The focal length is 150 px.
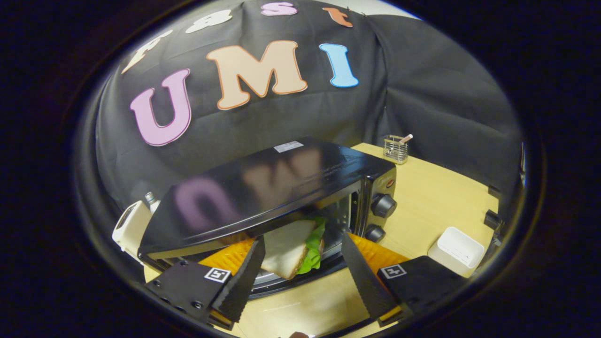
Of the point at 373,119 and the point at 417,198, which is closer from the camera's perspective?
the point at 417,198

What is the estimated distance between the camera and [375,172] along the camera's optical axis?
0.15m

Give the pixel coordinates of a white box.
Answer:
(456, 250)

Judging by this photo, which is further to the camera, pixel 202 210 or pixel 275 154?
pixel 275 154

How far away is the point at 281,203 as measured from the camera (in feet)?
0.43

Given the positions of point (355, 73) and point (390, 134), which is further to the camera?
point (390, 134)

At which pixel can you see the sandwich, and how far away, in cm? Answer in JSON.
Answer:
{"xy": [293, 250], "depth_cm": 16.0}

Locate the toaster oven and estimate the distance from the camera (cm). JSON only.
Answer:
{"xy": [263, 192], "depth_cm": 15.3}

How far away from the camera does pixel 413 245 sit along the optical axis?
213 mm

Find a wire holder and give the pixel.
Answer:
(395, 148)

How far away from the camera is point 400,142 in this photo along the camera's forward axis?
48.0cm

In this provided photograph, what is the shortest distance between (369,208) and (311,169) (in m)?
0.09

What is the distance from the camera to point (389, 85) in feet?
2.34

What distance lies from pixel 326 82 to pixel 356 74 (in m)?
0.21

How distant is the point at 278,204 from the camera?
0.13 m

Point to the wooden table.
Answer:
[437, 197]

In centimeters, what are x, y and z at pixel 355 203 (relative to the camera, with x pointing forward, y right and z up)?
(17.1, 6.0, -3.8)

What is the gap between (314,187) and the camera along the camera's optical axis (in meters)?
0.15

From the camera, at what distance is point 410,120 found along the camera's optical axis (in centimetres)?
75.1

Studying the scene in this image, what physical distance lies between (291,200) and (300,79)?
59.8 centimetres

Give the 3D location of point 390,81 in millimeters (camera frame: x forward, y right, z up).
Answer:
(685, 552, 686)

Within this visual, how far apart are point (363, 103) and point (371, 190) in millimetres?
724
